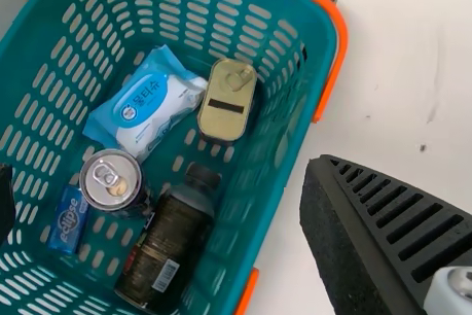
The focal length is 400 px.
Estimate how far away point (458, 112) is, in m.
0.38
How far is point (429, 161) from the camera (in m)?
0.37
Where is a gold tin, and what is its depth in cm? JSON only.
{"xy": [226, 102], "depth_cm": 47.9}
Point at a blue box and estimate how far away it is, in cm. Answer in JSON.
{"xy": [69, 218], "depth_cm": 46.5}
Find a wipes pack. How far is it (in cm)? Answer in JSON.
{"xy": [145, 102], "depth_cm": 47.2}
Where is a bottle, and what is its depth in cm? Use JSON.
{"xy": [170, 246], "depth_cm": 41.6}
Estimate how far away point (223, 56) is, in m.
0.51
